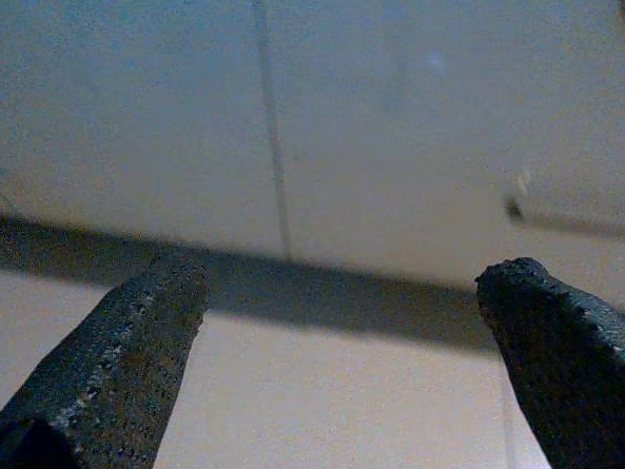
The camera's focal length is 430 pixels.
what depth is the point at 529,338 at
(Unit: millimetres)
It's 83 mm away.
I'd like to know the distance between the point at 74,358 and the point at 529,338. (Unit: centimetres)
Around 8.1 cm, point to point.
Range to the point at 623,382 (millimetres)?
Approximately 61 mm.
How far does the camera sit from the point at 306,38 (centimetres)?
43.9 cm or so.
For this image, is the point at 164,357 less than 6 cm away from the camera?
nope
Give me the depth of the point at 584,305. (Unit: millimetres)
Maybe 72 mm.
